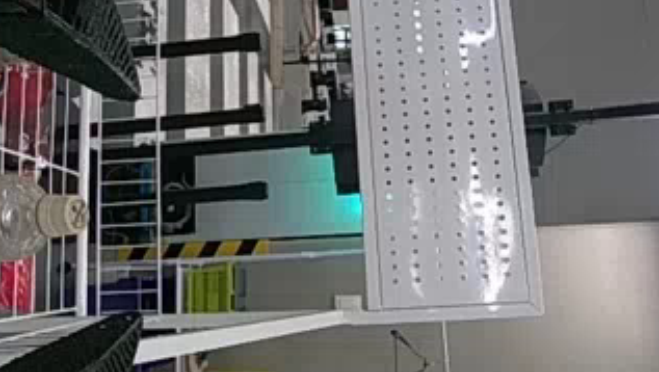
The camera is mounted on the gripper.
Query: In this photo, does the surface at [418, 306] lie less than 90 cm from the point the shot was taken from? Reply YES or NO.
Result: YES
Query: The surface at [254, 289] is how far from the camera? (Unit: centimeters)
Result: 210.3
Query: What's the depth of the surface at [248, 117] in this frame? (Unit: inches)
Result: 69.6
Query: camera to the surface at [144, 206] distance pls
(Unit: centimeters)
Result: 220.0
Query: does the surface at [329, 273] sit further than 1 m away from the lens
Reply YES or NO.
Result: YES
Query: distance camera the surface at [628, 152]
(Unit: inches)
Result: 93.2
